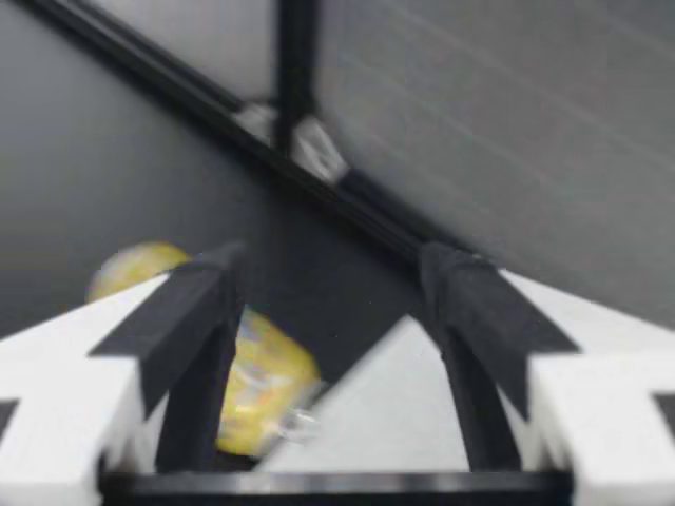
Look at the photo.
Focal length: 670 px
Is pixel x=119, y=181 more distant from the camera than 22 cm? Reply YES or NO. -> YES.
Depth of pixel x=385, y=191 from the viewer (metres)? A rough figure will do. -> 0.48
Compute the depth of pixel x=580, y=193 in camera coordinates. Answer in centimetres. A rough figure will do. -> 37
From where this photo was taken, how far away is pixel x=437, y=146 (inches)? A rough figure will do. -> 16
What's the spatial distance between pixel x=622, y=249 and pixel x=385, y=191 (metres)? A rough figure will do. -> 0.17
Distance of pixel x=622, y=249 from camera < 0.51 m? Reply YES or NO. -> YES.
